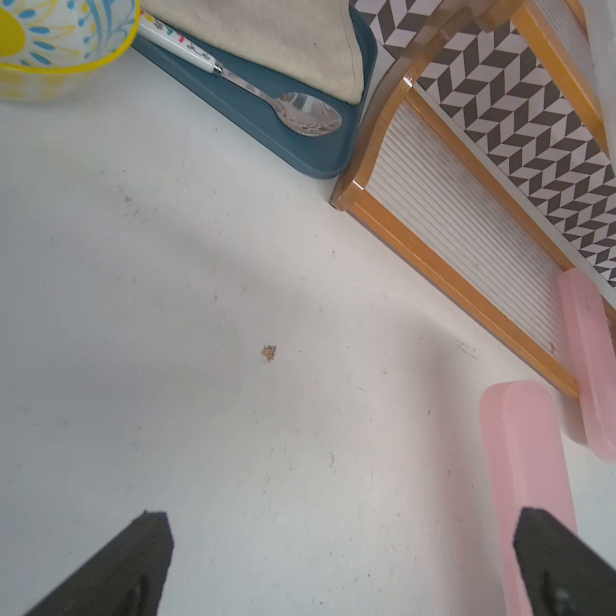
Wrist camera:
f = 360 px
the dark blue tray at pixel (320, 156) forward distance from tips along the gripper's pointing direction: 10.5 inches.
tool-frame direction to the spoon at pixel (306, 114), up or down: Up.
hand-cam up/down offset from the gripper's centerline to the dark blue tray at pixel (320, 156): Up by 2.3 inches.
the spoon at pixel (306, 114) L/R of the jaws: Left.
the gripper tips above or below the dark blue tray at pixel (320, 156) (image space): Below.
